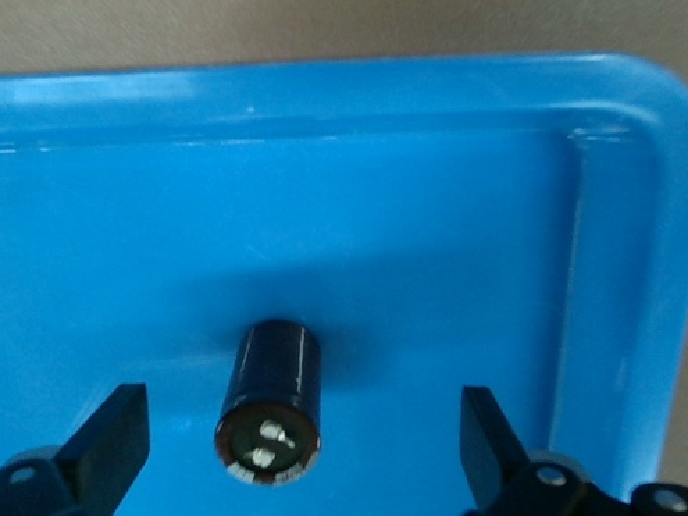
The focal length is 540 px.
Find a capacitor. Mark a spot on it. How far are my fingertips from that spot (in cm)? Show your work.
Where the fingertips would meet: at (304, 417), depth ≈ 16.4 cm
Capacitor: at (270, 404), depth ≈ 14.8 cm
Ahead = object depth - fingertip depth = 14.8 - 16.4 = -1.6 cm
Right of the fingertips ≈ -0.8 cm
Down from the fingertips ≈ -1.0 cm
Distance = √(ahead² + right² + down²) = √((-1.6)² + (-0.8)² + (-1.0)²) = 2.0 cm
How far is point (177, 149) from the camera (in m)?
0.170
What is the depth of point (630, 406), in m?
0.173
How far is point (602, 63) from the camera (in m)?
0.136
